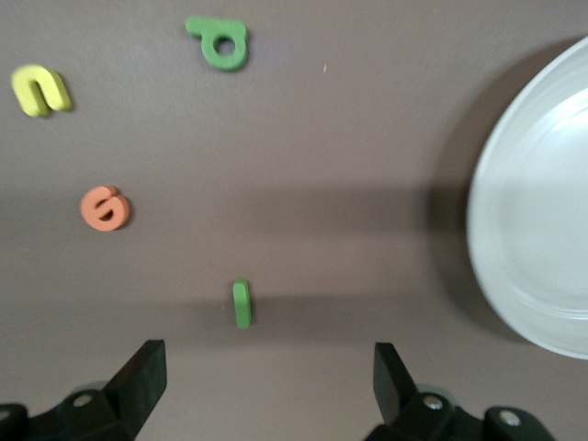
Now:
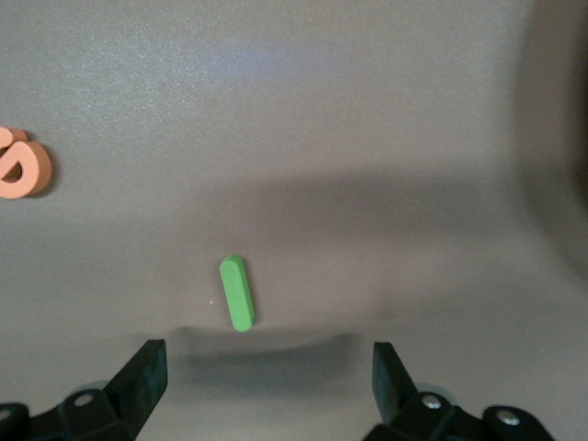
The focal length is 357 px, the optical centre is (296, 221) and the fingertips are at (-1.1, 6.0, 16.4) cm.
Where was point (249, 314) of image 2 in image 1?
[248, 318]
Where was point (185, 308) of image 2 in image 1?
[203, 309]
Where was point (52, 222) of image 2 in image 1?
[126, 246]
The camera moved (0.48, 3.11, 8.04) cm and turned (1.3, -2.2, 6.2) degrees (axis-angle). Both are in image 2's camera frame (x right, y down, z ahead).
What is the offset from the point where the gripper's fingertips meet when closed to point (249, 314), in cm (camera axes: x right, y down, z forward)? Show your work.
Same point in image 1: (248, 318)
Lens distortion: small
Corrected for the turn = (248, 318) rotated by (-1.3, 2.2, -6.2) degrees = (273, 330)
Disparity in x = 273 - 249 = 24 px
Pixels from centre = 273 - 296 = -23 px
Depth = (focal length * move right - pixels from centre * move ahead) / disparity = (357 * 0.48 - (-23) * 8.04) / 24 = (171.36 - (-184.92)) / 24 = 356.28 / 24 = 14.8 cm
Right of the camera = (x - centre x) * depth / focal length = (249 - 296) * 14.8 / 357 = -1.9 cm
Down from the camera = (y - centre y) * depth / focal length = (314 - 221) * 14.8 / 357 = 3.9 cm
Offset = (right, down, depth) - fingertips = (-1.9, 3.9, 14.8) - (-1.1, 6.0, 16.4) = (-0.8, -2.1, -1.6) cm
Is that point where the fingertips would close? no
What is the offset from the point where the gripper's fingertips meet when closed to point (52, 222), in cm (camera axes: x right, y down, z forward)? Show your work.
Same point in image 1: (126, 246)
Lens distortion: small
Corrected for the turn = (126, 246) rotated by (-1.3, 2.2, -6.2) degrees = (146, 271)
Disparity in x = 146 - 52 = 94 px
Pixels from centre = 146 - 296 = -150 px
Depth = (focal length * move right - pixels from centre * move ahead) / disparity = (357 * 0.48 - (-150) * 8.04) / 94 = (171.36 - (-1206)) / 94 = 1377.36 / 94 = 14.7 cm
Right of the camera ≈ -10.2 cm
Down from the camera ≈ 0.0 cm
Offset = (right, down, depth) - fingertips = (-10.2, 0.0, 14.7) - (-1.1, 6.0, 16.4) = (-9.1, -6.0, -1.7) cm
Is that point where the fingertips would close? no
